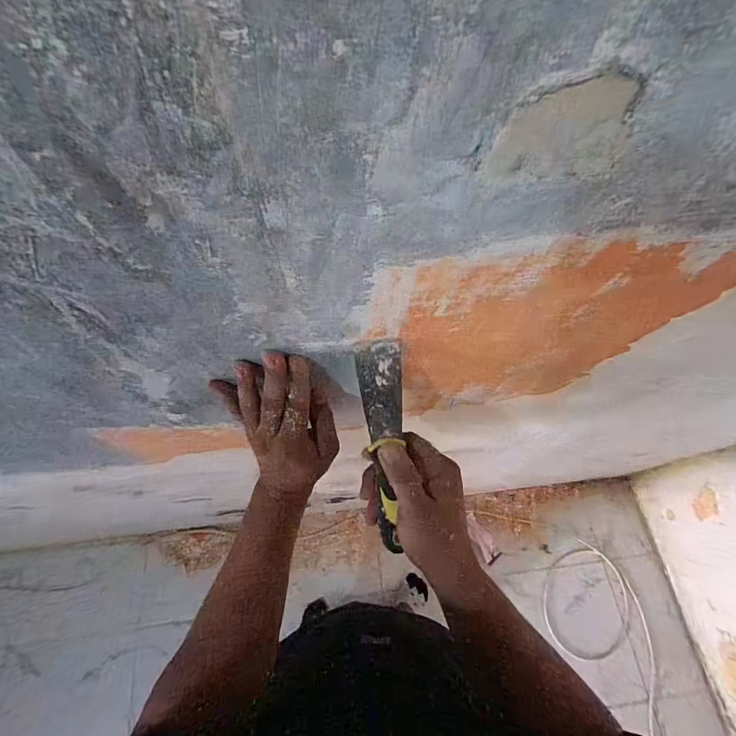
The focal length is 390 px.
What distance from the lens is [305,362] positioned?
31.6cm

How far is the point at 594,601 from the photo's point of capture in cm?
132.8

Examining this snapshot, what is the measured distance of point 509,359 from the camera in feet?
1.252

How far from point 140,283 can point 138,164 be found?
0.079 meters

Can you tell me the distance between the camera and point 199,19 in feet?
0.375

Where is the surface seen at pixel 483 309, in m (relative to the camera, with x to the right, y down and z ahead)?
(0.084, -0.042, 0.284)

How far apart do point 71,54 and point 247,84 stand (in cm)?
5.2

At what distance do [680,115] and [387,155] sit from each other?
0.399 feet

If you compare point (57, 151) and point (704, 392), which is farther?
point (704, 392)

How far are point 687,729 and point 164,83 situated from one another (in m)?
1.859

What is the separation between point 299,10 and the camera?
116 millimetres

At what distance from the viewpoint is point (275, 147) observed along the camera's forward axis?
0.503 ft

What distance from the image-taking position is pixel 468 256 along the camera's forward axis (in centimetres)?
23.0

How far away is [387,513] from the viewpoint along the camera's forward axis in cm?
33.5

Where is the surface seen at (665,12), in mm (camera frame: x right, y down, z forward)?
(96, -115, 128)

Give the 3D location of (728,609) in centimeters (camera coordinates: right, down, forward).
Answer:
(107.7, 72.3, 116.8)

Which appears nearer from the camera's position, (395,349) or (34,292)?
(34,292)

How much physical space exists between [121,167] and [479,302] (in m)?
0.218

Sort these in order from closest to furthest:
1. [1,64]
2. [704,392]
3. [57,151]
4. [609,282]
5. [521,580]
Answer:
[1,64] → [57,151] → [609,282] → [704,392] → [521,580]

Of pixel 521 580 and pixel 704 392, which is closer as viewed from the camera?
pixel 704 392

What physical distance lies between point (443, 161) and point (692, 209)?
0.506 ft

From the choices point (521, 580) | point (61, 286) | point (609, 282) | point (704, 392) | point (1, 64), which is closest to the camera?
point (1, 64)

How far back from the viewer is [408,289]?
247 millimetres
